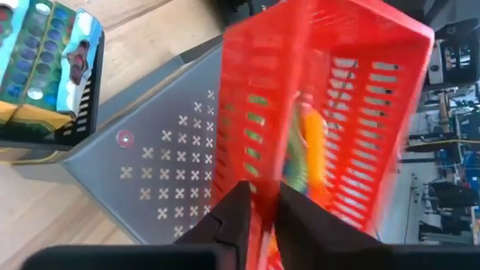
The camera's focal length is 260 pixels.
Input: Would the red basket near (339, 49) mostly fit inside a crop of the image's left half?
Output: no
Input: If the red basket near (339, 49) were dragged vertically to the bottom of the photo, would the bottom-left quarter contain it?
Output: no
